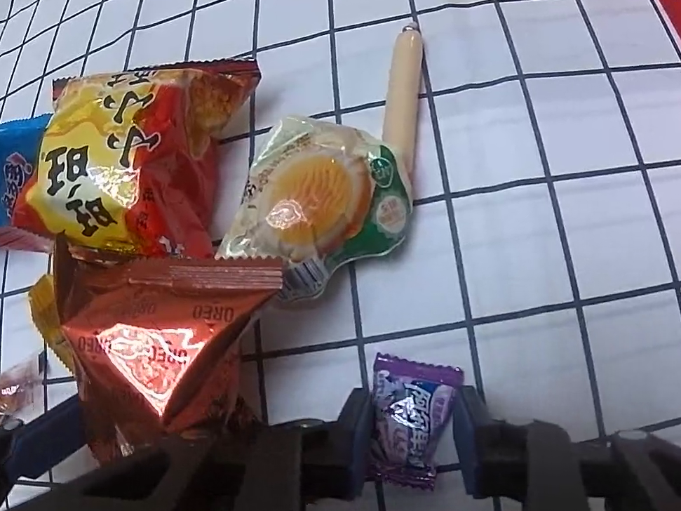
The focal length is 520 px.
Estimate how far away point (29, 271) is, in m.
0.207
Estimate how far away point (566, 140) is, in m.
0.188
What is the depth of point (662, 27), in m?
0.198
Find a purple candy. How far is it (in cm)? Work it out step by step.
Pixel: (412, 394)
Opposite edges: (398, 484), (420, 363)
Size in the image = sqrt((420 - 398)^2 + (484 - 363)^2) = 123 px
True size: about 3.4 cm
Distance = focal length * true size / size in the image = 520 * 3.4 / 123 = 14.4 cm
